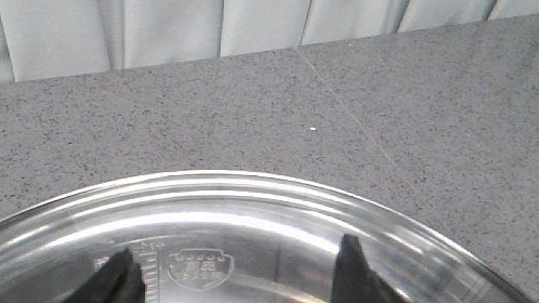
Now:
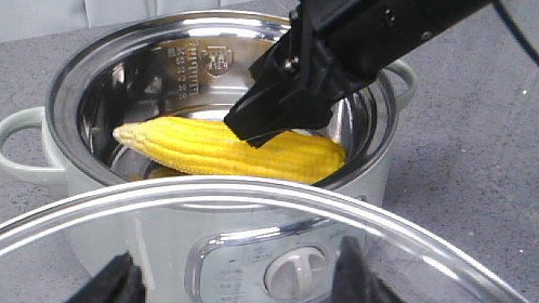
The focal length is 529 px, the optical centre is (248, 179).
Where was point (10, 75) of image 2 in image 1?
out of view
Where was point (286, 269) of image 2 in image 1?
out of view
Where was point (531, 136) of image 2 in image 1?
out of view
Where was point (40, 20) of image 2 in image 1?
out of view
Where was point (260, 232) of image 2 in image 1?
out of view
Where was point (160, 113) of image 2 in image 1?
out of view
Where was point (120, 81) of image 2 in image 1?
out of view
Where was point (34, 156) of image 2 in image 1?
out of view
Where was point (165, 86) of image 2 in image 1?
out of view
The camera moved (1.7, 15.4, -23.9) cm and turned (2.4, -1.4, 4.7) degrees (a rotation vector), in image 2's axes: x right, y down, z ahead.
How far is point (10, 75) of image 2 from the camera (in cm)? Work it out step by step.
In image 1: out of view, so can't triangulate
Depth by eye ≈ 61.6 cm
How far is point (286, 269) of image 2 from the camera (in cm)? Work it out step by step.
In image 1: out of view, so can't triangulate
Depth by eye ≈ 30.4 cm
